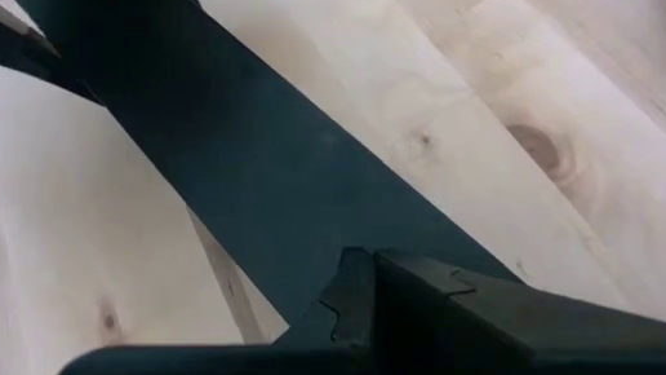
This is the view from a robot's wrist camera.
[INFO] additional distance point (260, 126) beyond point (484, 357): 9.7 cm.
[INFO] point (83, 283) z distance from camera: 17.2 cm.
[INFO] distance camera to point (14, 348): 16.9 cm.
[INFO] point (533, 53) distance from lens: 16.3 cm.
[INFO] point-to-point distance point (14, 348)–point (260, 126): 13.8 cm.
